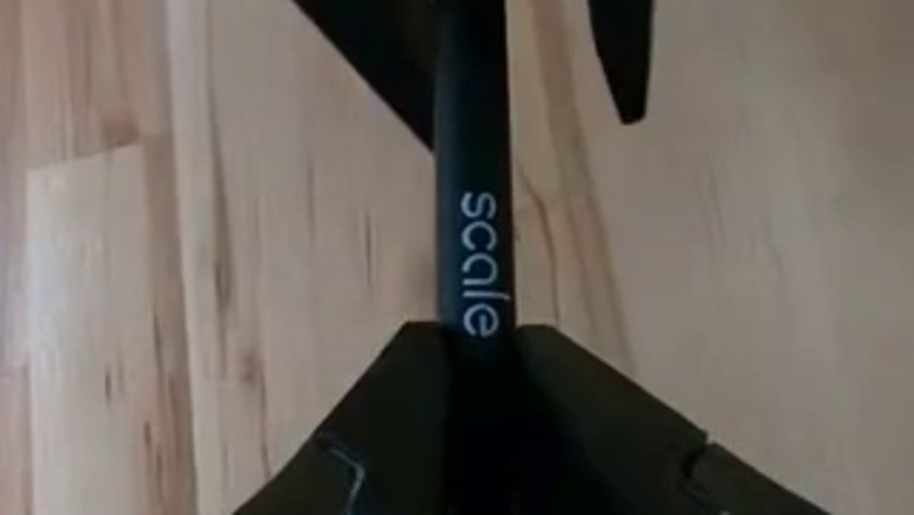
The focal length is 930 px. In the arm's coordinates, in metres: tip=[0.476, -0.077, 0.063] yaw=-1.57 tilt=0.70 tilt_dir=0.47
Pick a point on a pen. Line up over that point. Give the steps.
Pen: at (474, 146)
Where the gripper would land: (611, 405)
Error right in the image ≈ 0.002 m
Error up in the image ≈ 0.023 m
Image right, in the arm's axes = (cos(yaw), sin(yaw)) = (cos(-1.57), sin(-1.57)) = (0.001, -1.000)
Image up, in the arm's axes = (-sin(yaw), cos(yaw)) = (1.000, 0.001)
Move = error right × image right + error up × image up = 0.002 × (0.001, -1.000) + 0.023 × (1.000, 0.001) = (0.023, -0.002) m
Goal = tip + move = (0.476, -0.077) + (0.023, -0.002) = (0.499, -0.079) m
Distance to move = √(0.023² + (-0.002)²) = 0.023 m
Lined up before moving (within 0.02 m)? 0.023 ≥ 0.02, so no
